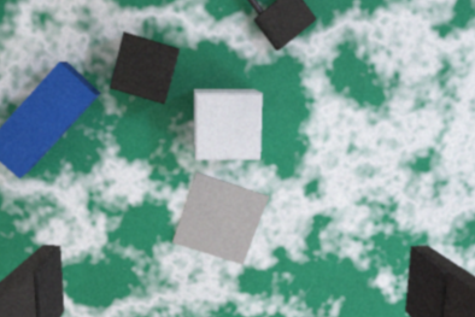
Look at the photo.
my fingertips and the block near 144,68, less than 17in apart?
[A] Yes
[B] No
[A] Yes

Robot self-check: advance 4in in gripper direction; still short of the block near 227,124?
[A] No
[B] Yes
[B] Yes

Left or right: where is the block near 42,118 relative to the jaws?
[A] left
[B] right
[A] left

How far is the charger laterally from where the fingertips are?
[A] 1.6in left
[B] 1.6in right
[B] 1.6in right

